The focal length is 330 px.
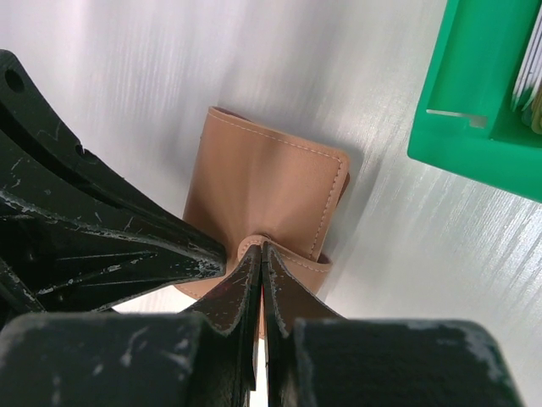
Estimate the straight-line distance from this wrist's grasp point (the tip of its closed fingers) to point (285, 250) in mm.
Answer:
11

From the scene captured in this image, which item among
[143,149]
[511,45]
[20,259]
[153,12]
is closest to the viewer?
[511,45]

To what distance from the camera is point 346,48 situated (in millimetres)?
142

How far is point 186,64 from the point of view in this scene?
0.181m

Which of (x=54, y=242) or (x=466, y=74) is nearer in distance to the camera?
(x=466, y=74)

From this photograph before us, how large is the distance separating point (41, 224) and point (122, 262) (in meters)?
0.035

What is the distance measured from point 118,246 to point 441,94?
13.4cm

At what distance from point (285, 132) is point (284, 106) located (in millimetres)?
12

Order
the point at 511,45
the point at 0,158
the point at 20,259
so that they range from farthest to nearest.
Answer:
the point at 20,259 > the point at 0,158 > the point at 511,45

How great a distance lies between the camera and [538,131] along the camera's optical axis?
108 millimetres

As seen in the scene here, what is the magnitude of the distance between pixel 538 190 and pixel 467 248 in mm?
74

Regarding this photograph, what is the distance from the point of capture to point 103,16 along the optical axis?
20.1 cm

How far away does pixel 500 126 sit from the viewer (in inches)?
3.57

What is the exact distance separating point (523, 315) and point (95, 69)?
10.46 inches

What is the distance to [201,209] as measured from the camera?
0.573 feet

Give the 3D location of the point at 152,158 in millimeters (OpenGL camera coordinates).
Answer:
(-73, 30, -205)

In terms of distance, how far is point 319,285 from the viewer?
15.8cm

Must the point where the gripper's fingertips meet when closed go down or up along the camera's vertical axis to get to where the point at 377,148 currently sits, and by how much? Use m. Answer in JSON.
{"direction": "up", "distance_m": 0.045}

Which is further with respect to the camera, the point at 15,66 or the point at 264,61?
the point at 264,61

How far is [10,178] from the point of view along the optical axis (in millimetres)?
100

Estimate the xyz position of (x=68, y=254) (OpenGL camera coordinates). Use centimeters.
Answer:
(-8.5, -2.0, -13.8)

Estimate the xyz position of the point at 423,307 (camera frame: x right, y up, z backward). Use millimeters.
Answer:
(69, -45, -148)

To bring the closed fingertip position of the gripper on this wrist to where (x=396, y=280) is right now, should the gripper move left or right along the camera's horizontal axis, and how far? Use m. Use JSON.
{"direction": "right", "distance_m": 0.061}

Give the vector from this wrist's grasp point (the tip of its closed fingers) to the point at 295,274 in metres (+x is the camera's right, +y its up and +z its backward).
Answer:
(0.015, -0.011, -0.006)

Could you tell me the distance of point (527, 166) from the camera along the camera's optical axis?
0.071 meters

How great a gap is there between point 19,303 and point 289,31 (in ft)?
0.537

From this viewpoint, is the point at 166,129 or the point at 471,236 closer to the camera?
the point at 471,236
